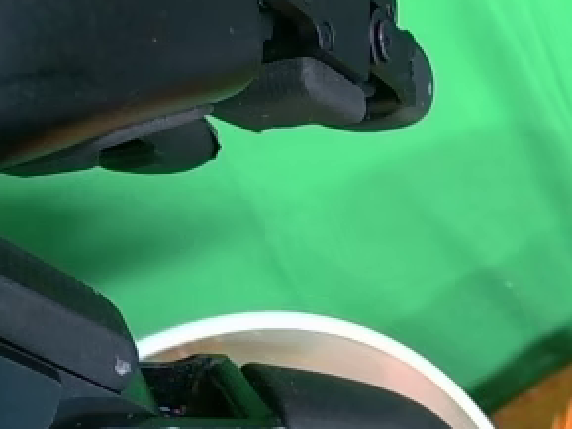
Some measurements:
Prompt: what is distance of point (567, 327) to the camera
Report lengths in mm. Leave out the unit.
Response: 394

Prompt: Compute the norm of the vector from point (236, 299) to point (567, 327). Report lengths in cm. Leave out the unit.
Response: 20.2

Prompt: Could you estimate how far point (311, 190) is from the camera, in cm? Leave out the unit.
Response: 30.2

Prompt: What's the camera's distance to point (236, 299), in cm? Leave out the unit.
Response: 27.6

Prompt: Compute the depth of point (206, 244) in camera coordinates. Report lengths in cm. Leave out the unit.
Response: 27.2

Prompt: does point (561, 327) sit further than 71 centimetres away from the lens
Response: nope

